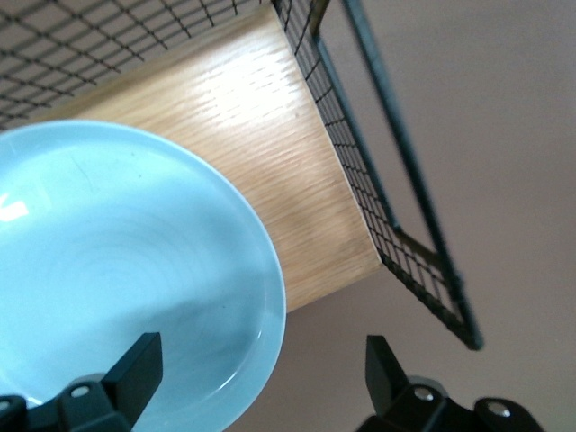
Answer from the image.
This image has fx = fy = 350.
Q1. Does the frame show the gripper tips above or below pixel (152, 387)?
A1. Above

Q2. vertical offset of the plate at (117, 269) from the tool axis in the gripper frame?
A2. Up: 0.028 m

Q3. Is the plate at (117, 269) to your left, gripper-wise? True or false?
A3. True

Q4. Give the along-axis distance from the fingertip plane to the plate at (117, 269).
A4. 0.031 m

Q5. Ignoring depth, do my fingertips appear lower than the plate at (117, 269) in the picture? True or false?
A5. True

